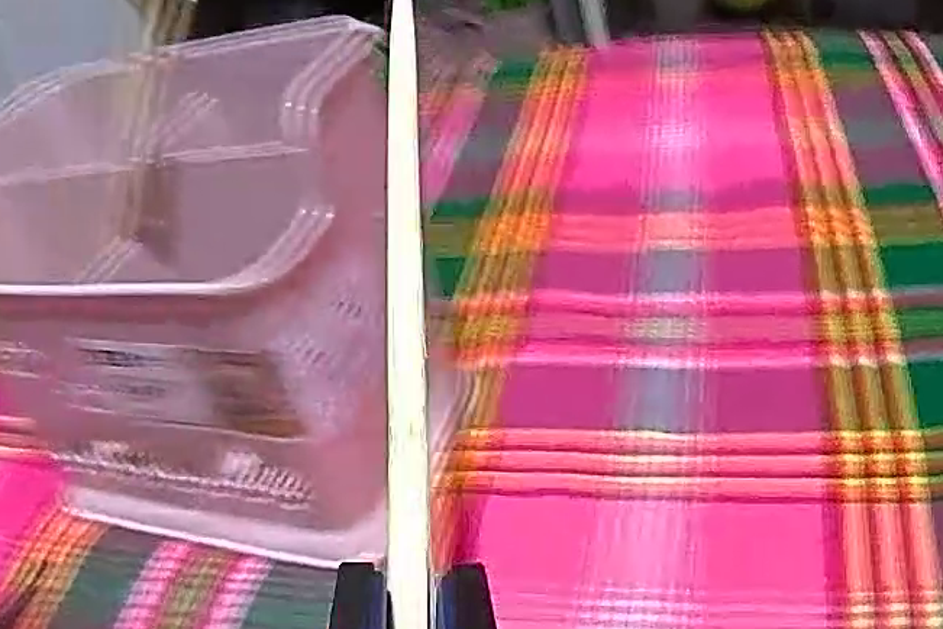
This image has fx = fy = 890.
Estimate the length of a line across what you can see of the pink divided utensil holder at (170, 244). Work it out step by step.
Real size ≈ 16.8 cm
Edges: (157, 53), (160, 531)
Size in the image = √((160 - 157)² + (531 - 53)²) = 478 px
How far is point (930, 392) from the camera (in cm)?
26.0
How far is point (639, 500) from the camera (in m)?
0.265
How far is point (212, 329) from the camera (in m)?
0.223
